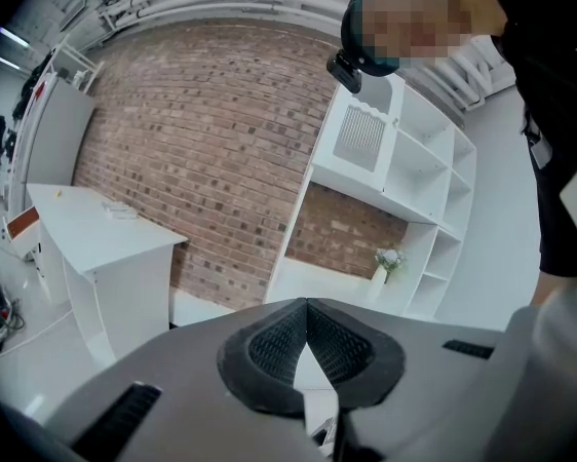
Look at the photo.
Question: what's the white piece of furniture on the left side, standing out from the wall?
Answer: a white desk or counter

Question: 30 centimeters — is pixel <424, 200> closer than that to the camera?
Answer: no

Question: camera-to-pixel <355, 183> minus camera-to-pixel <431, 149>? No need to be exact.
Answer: approx. -10 centimeters

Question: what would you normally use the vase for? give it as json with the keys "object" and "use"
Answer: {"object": "vase", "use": "holding flowers"}

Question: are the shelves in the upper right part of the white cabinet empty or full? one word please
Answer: empty

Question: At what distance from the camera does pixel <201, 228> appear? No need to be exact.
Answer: approx. 84 centimeters

